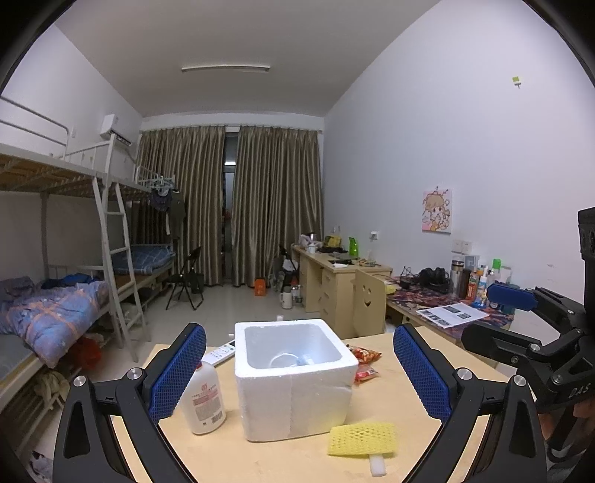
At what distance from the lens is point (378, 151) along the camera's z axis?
2.05 meters

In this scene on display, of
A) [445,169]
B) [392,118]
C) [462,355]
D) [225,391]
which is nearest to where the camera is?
[225,391]

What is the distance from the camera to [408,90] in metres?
1.43

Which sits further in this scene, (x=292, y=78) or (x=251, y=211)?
(x=251, y=211)

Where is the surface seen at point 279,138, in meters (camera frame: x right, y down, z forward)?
(-0.331, -2.032, 3.498)

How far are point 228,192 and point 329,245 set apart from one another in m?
1.94

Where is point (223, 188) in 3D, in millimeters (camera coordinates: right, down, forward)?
(-1252, -1166, 3523)

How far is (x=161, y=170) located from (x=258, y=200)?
5.850ft

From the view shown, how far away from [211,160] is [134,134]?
5.317 ft

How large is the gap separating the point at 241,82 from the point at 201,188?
1794 millimetres

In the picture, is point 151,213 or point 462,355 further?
point 151,213

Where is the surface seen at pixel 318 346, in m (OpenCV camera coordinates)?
(0.037, 0.169, 0.417)

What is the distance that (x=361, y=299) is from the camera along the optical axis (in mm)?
1282

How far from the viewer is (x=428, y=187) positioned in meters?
1.44

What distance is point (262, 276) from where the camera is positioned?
3.73m

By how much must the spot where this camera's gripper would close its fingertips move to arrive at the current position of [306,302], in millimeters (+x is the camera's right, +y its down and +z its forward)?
(97, 499, 2613)

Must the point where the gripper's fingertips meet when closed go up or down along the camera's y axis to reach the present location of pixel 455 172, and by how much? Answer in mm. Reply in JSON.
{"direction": "up", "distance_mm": 593}

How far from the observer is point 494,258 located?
0.92m

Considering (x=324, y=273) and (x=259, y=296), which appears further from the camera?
(x=259, y=296)

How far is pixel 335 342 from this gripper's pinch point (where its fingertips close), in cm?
26.2

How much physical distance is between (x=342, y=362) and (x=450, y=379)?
0.884 ft

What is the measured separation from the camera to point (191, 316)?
2.39 meters

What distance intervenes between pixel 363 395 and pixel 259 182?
3.54 m

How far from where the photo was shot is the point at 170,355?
74 millimetres

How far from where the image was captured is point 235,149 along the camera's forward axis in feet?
11.54

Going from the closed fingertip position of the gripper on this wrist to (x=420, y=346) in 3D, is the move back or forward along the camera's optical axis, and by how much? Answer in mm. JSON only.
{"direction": "back", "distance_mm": 49}

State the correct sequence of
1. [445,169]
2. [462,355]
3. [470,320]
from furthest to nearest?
[445,169] > [470,320] > [462,355]
